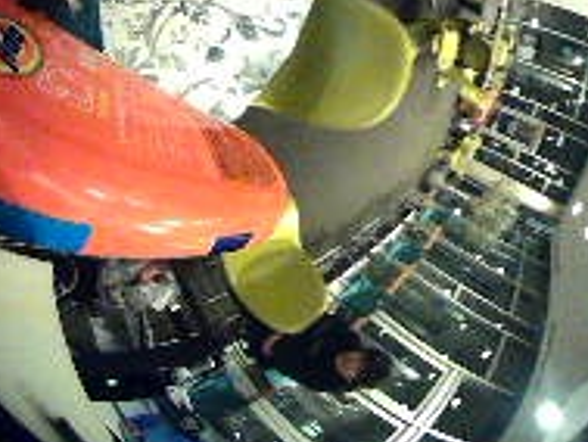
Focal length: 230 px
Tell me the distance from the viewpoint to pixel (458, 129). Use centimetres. 415 cm
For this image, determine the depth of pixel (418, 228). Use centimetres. 370 cm
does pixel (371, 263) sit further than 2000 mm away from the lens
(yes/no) yes
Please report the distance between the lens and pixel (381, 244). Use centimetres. 367 cm
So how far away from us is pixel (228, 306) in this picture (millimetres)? 2183 mm
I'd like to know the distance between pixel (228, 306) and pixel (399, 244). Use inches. 96 in
